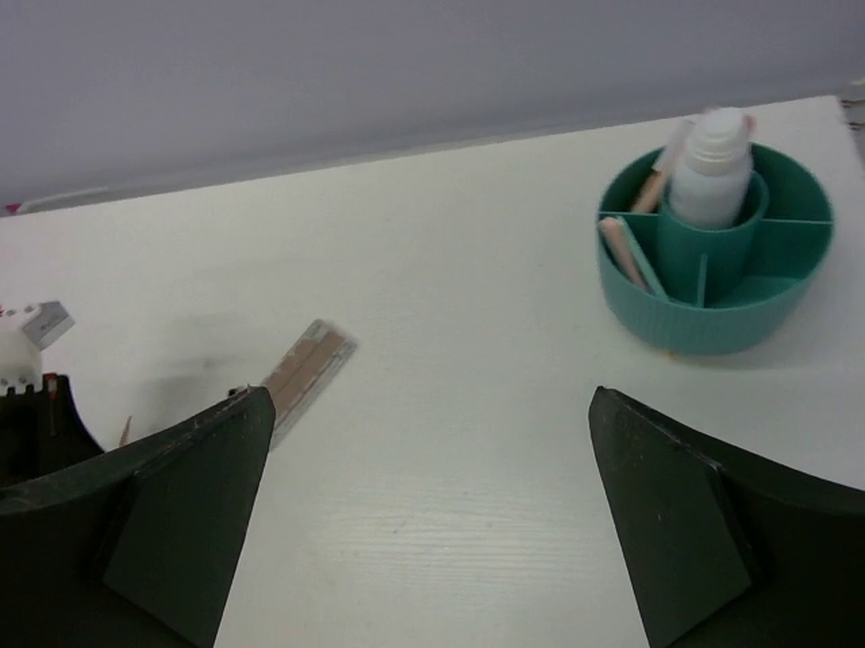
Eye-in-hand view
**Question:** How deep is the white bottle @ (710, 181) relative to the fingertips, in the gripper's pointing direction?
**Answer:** 18.6 cm

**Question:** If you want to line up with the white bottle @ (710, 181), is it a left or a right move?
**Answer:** right

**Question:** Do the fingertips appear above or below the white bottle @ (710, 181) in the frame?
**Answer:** below

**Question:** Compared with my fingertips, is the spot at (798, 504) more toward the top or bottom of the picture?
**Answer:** bottom

